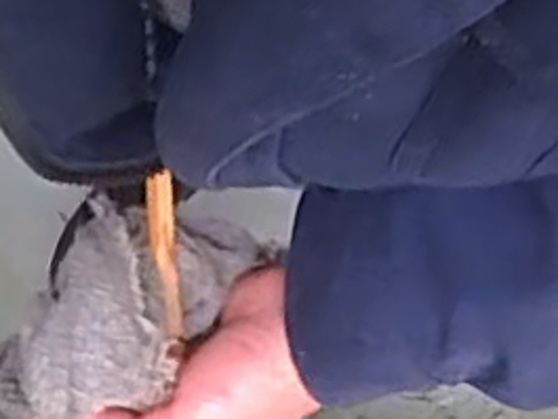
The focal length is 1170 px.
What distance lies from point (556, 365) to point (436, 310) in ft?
0.151

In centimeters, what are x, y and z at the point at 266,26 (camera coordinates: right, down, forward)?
(-0.2, -3.4, 22.0)

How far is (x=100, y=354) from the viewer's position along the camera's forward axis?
0.412m

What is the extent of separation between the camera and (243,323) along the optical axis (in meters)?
0.434

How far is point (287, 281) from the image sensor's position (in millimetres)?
436

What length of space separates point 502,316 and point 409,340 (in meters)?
0.033

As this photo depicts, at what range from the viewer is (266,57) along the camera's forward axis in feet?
0.742

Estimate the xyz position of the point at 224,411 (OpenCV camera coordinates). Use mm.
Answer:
(-20, 72, 417)

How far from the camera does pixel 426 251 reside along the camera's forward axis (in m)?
0.402

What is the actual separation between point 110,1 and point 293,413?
19.7 centimetres

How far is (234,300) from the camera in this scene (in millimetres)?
452

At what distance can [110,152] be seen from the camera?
0.374 meters

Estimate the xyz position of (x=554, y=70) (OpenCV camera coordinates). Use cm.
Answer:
(5.5, -2.8, 23.8)

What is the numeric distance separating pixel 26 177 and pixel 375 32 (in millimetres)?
1125

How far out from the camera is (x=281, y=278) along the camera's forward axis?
442mm

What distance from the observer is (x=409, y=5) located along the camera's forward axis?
199 mm
